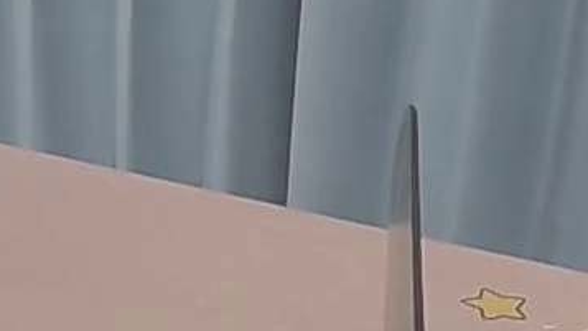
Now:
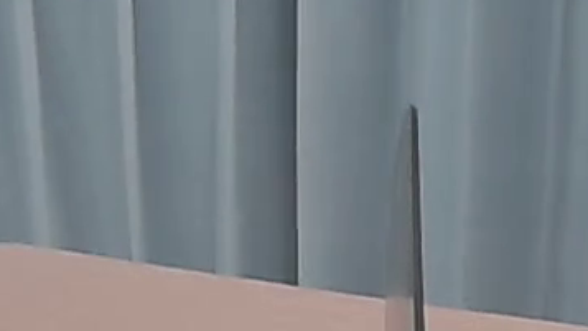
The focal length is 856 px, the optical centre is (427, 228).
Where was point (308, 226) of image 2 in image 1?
[303, 147]
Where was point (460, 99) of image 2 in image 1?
[471, 29]
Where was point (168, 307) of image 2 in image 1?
[153, 220]
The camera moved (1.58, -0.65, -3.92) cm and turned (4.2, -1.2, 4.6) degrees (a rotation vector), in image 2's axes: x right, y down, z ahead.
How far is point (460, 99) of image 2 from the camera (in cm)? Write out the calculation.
Match in image 1: (471, 29)
Lens distortion: small
Corrected for the turn = (471, 29) rotated by (-4.2, 1.2, -4.6) degrees = (475, 90)
Parallax in x = 475 − 460 = 15 px
Pixels from centre = 475 − 427 = 48 px
Depth = (focal length × move right − pixels from centre × move ahead) / parallax = (856 × 1.58 − 48 × (-3.92)) / 15 = (1352.48 − (-188.16)) / 15 = 1540.64 / 15 = 102.7 cm
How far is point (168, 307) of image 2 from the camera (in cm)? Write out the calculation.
Match in image 1: (153, 220)
Lens distortion: too large to triangulate
Estimated depth ≈ 58.5 cm
